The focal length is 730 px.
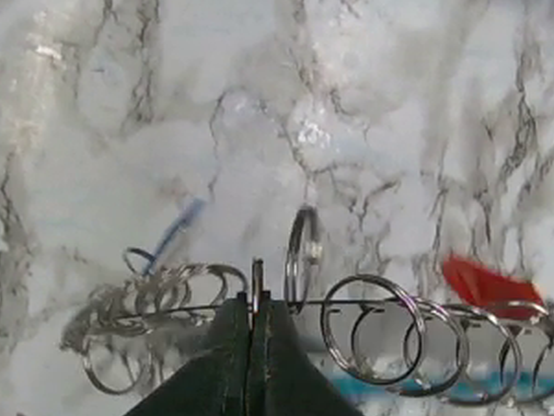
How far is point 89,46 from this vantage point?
1.178 ft

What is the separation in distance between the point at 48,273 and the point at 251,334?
24.5cm

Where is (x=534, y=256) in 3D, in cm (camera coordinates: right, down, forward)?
(13.7, 2.6, 38.2)

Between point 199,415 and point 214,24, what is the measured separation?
12.01 inches

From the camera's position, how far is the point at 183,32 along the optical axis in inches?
14.42

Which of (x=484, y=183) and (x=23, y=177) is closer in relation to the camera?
(x=23, y=177)

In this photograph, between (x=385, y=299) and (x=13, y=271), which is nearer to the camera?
(x=13, y=271)

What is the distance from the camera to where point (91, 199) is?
35.3cm

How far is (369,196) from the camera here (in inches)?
14.66

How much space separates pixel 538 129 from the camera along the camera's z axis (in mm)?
389

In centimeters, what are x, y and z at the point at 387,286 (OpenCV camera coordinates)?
(5.6, 4.0, 36.8)

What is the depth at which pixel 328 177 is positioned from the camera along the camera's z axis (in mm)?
370

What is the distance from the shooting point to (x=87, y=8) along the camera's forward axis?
0.361 m

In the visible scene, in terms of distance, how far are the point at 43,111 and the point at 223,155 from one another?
90 millimetres

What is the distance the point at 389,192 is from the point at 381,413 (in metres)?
0.113

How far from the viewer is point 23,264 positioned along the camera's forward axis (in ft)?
1.134

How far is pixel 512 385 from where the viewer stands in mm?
373

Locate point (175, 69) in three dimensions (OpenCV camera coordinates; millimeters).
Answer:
(-51, -69, 364)

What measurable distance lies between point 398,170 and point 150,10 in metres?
0.150

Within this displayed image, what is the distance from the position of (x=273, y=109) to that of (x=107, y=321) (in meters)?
0.133

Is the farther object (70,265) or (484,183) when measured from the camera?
(484,183)
